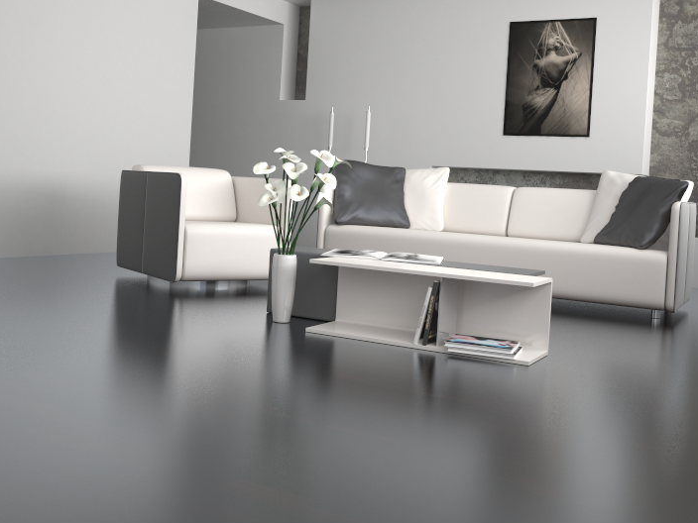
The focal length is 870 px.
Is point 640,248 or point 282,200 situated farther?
point 640,248

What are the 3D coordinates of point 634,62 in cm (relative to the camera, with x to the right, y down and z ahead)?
(233, -163, 719)

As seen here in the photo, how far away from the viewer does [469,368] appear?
10.7ft

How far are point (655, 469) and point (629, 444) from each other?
0.20 meters

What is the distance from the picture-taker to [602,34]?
729 cm

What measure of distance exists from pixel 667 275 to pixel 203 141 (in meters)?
5.71

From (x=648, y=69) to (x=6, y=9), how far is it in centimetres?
498

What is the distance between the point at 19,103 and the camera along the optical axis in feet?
19.6

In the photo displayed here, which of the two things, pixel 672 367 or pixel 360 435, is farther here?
pixel 672 367

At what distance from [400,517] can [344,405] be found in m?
0.84

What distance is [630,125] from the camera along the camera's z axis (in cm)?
723

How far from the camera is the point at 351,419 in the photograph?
96.1 inches

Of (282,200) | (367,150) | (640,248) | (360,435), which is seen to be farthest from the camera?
(367,150)

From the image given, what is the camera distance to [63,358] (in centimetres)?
295

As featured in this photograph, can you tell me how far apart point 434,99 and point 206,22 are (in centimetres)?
261

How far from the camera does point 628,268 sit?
4975mm

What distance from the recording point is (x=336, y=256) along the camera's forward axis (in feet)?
13.1

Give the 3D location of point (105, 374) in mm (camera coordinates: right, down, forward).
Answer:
(-769, 358, 2753)

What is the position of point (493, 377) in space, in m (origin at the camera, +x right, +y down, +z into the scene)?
(0.50, 0.40, 3.12)

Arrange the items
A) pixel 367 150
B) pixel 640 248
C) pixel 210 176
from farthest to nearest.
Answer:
pixel 367 150
pixel 210 176
pixel 640 248

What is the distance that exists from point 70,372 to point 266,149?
639 centimetres

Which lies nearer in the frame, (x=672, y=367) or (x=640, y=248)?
(x=672, y=367)

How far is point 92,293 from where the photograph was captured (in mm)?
4529
